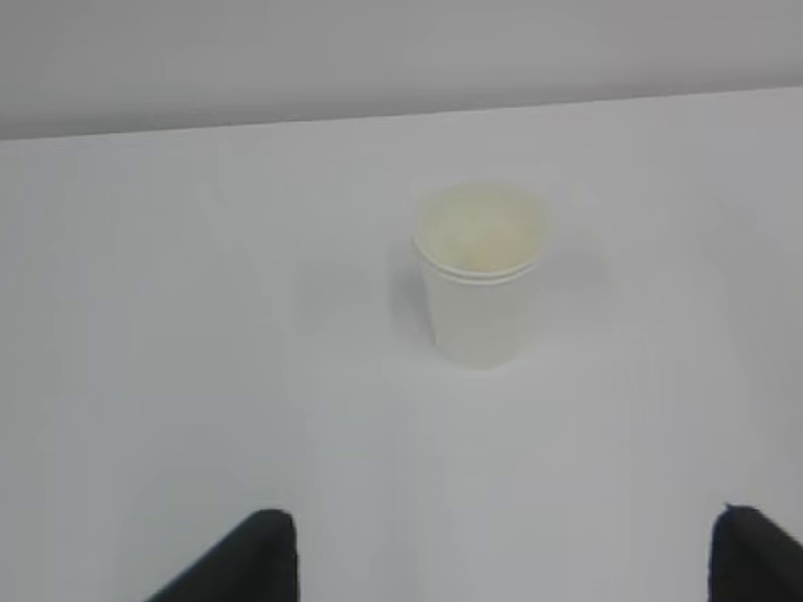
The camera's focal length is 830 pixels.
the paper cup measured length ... 0.099 m.
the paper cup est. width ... 0.054 m.
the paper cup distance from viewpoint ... 0.445 m.
